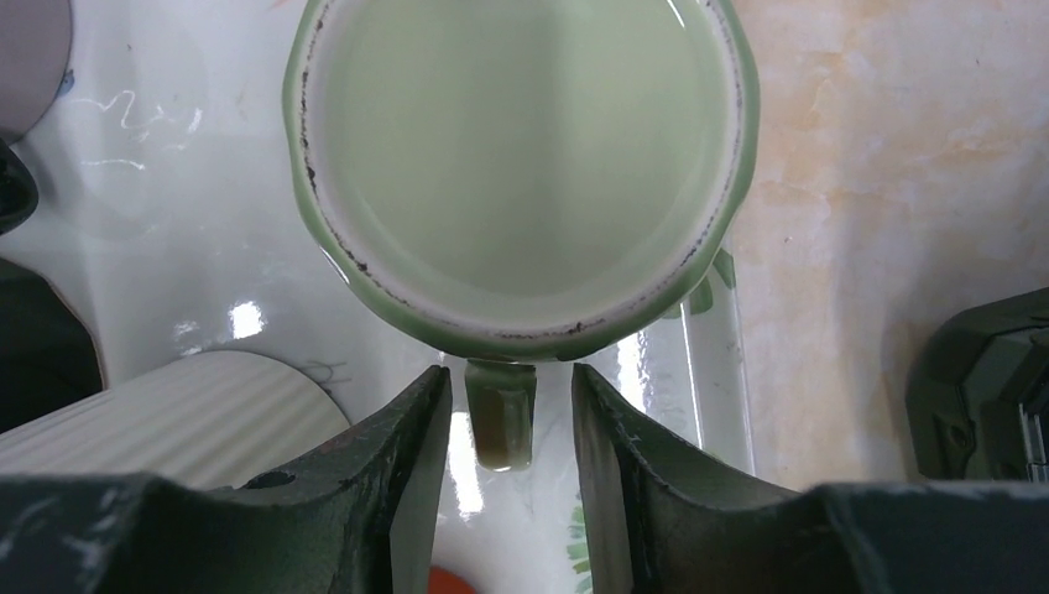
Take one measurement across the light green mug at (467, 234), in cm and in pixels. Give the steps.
True span ≈ 7.0 cm
Edges: (313, 234), (724, 234)
Span in pixels = 724 - 313 = 411 px
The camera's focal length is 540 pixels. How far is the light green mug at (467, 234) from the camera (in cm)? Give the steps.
Depth = focal length · true span / span in pixels = 540 · 7.0 / 411 = 9.2 cm
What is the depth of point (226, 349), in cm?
18.1
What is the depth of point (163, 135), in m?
0.173
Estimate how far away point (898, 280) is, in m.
0.180
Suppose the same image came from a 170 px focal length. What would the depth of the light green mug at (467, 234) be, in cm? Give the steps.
Depth = focal length · true span / span in pixels = 170 · 7.0 / 411 = 2.9 cm
